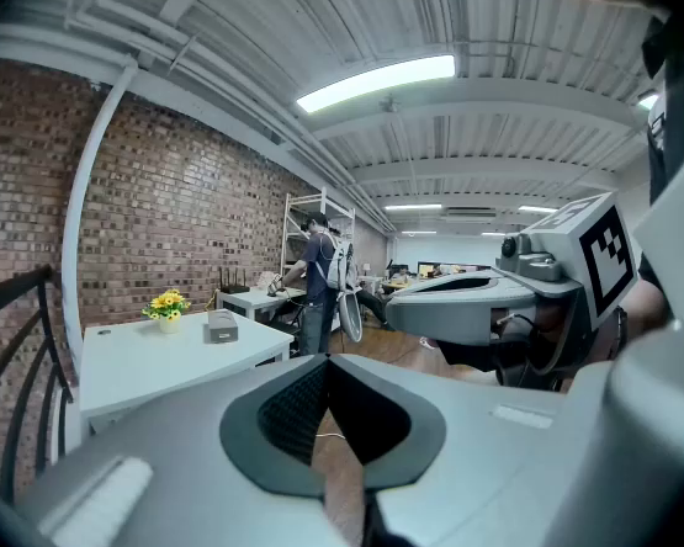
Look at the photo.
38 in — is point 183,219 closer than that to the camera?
no

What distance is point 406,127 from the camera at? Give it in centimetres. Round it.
204 cm

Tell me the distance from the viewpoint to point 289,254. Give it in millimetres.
2495 mm

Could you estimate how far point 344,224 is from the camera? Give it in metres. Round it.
3.32 m

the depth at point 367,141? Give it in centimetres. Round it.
244 cm

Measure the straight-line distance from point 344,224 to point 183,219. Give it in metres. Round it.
2.55 m

